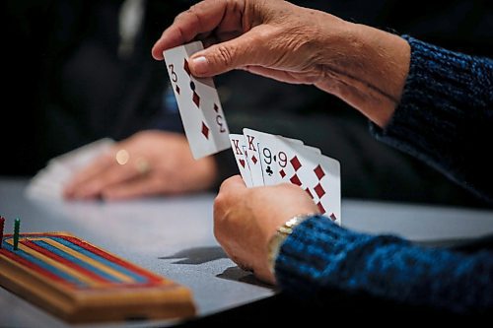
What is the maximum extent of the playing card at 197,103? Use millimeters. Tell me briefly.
The object referred to as the playing card at 197,103 is roughly 92 mm long.
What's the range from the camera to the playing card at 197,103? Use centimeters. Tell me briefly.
In this image, the depth of the playing card at 197,103 is roughly 95.8 cm.
